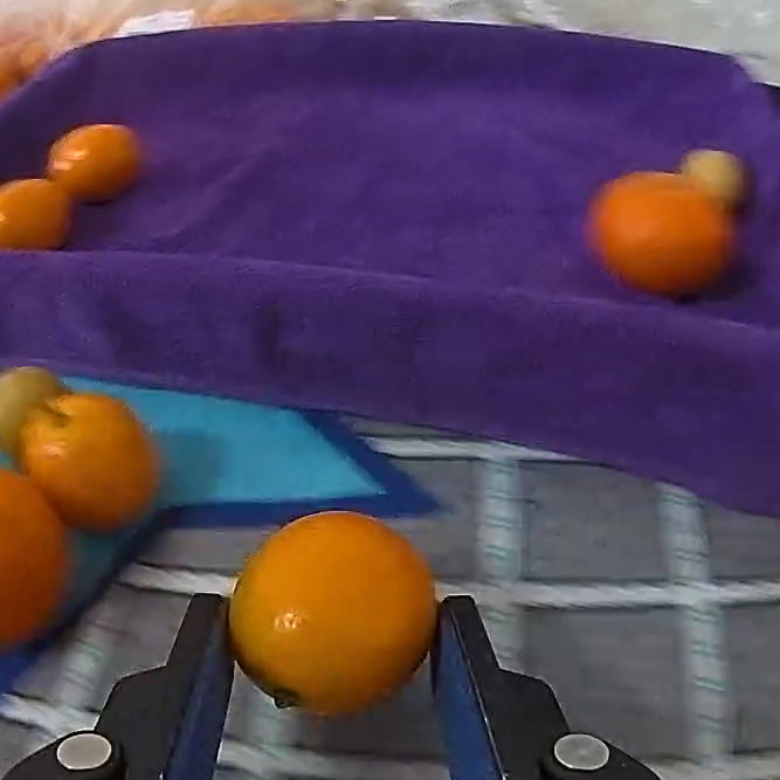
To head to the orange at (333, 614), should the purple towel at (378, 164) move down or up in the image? down
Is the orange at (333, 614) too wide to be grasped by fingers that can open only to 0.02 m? yes
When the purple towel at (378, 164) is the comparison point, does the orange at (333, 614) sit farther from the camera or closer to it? closer
